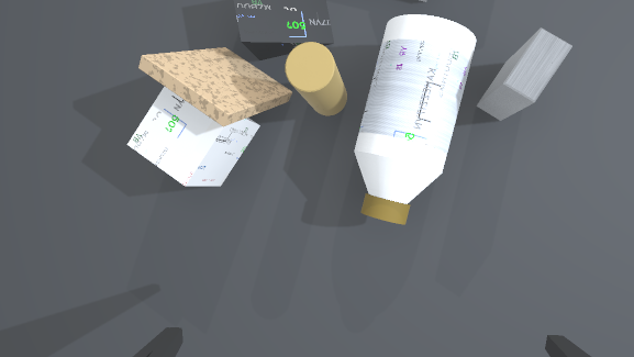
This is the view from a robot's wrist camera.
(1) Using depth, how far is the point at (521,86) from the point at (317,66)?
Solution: 11 centimetres.
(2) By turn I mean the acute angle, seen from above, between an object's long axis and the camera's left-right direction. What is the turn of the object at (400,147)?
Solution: 75°.
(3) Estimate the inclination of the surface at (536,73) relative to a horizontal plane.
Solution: 0°.
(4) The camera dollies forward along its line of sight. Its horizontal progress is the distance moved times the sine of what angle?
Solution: 9°.
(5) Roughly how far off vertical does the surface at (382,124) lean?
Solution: 60°.
